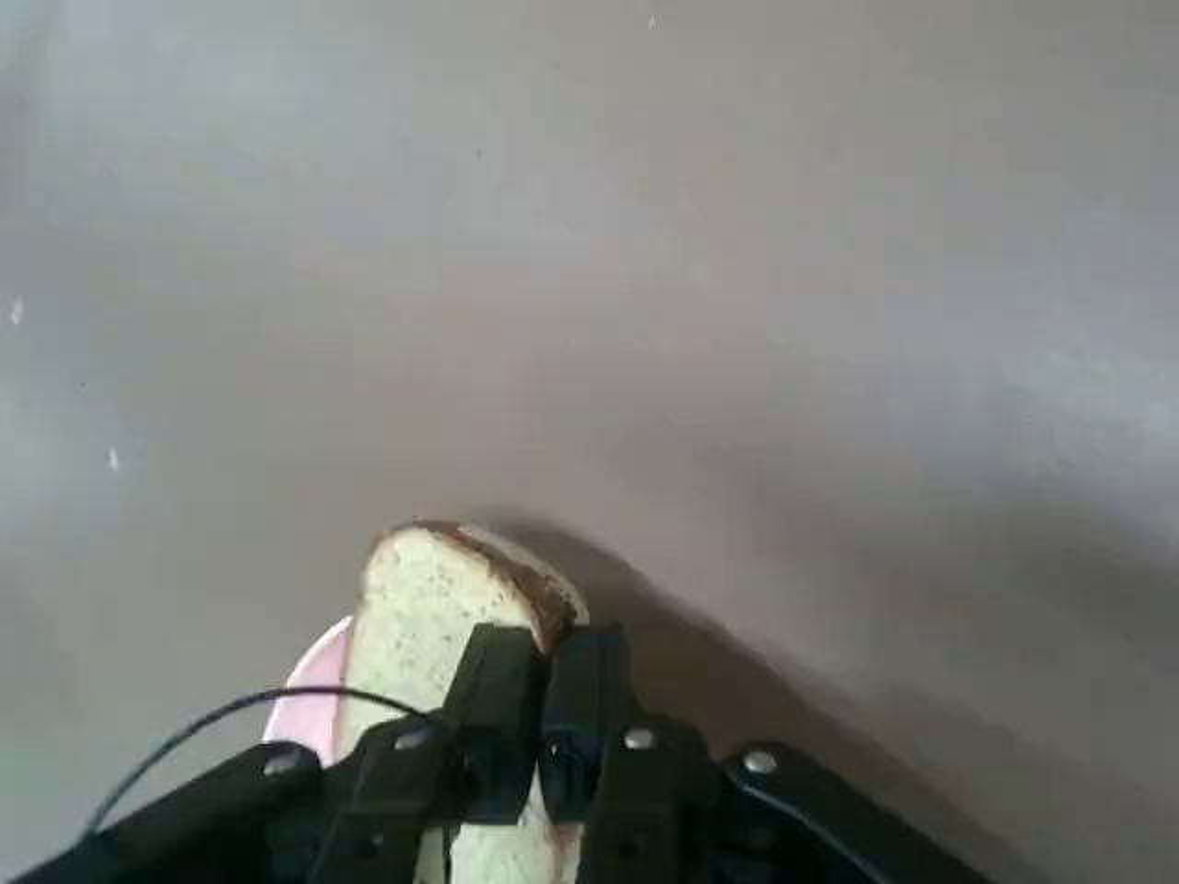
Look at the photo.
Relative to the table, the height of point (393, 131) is 0.0 cm.
